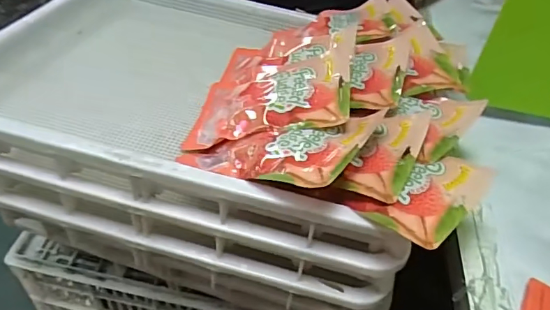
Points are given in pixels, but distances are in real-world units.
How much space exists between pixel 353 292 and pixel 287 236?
0.11 meters

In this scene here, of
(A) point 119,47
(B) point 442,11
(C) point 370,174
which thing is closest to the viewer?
(C) point 370,174

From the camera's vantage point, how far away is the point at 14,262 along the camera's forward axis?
0.79m

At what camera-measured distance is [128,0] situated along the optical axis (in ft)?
2.88

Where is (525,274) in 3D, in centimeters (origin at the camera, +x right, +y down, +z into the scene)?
(29.0, 13.9, 54.2)

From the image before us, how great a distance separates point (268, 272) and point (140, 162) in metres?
0.20

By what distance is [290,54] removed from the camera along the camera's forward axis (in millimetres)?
673

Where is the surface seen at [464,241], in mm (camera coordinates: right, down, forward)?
(231, 105, 569)

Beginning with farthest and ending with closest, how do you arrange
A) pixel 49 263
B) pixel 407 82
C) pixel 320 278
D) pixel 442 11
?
1. pixel 442 11
2. pixel 49 263
3. pixel 407 82
4. pixel 320 278

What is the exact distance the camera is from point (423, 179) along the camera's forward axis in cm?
49.1

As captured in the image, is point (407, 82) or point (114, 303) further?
point (114, 303)

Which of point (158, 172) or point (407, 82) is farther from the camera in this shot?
point (407, 82)

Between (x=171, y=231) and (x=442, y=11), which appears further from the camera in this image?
(x=442, y=11)

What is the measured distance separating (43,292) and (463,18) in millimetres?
1040

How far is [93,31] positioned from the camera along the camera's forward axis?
836 millimetres

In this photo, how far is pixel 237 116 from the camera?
57.4 cm

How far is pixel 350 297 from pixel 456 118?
0.855ft

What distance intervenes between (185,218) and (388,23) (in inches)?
17.08

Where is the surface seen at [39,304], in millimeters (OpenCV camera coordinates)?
(-451, 287, 895)

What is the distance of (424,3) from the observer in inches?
40.49

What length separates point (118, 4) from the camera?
0.88 metres

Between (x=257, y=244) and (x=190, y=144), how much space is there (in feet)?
0.52

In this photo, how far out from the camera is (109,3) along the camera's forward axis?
0.86 metres
